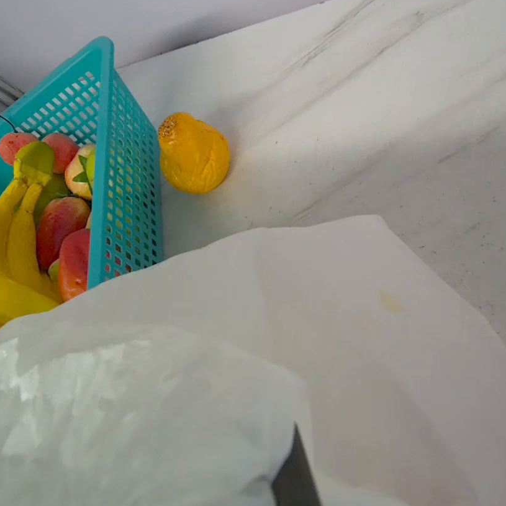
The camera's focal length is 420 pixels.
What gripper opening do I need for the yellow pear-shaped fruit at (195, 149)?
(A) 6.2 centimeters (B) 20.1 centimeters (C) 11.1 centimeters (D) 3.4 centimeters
A
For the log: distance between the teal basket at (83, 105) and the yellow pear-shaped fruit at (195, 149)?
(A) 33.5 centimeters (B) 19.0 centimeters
B
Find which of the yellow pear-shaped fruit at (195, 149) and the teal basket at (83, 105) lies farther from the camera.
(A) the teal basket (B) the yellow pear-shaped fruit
A
